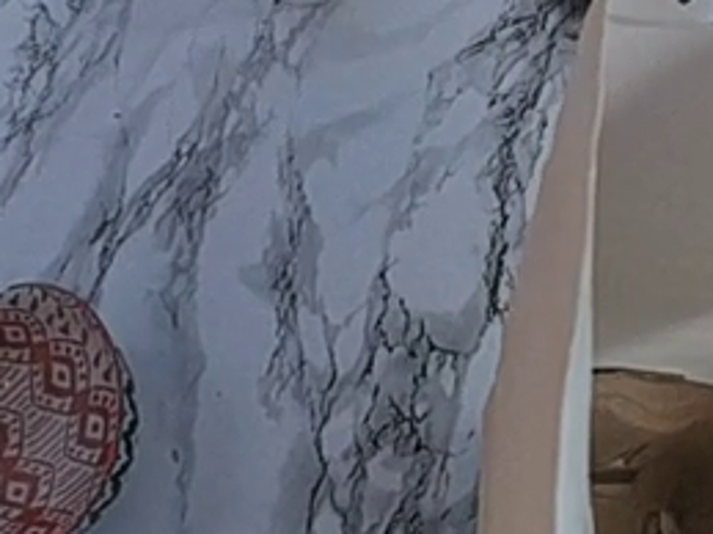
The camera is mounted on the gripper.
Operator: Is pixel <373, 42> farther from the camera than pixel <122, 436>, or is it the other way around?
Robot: pixel <373, 42>
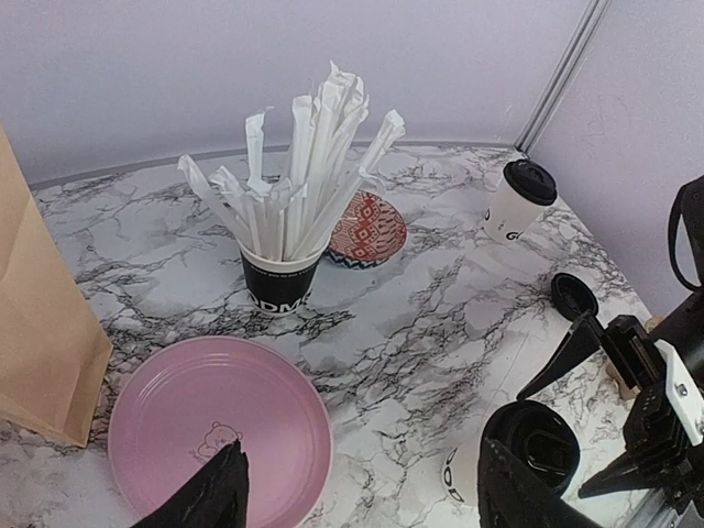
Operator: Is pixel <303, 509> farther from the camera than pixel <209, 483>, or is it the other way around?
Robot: pixel <303, 509>
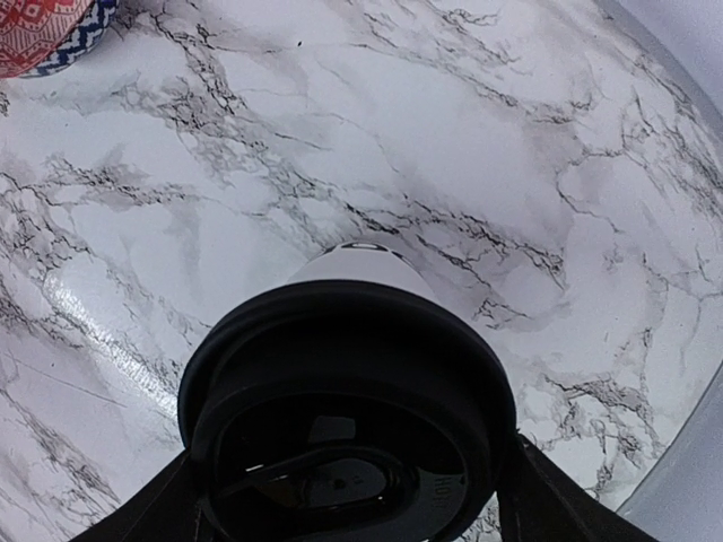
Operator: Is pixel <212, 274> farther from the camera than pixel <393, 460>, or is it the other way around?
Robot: pixel <212, 274>
